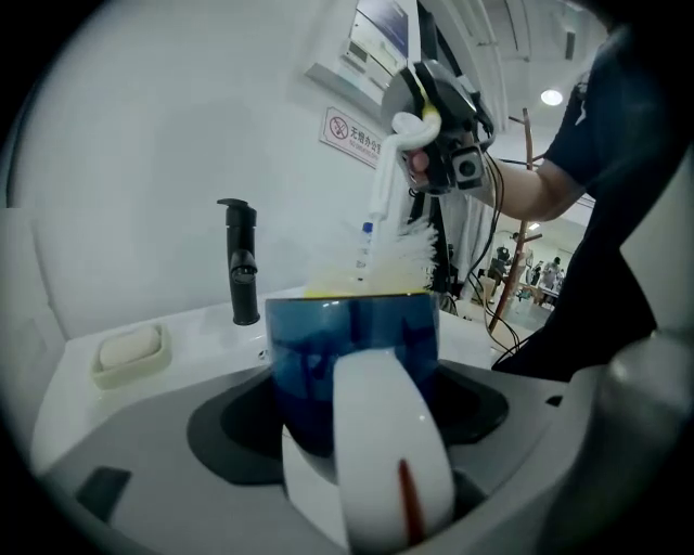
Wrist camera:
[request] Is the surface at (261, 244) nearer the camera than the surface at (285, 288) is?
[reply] yes
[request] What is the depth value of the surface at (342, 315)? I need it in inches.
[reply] 2.6 inches
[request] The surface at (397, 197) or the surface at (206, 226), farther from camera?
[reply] the surface at (397, 197)
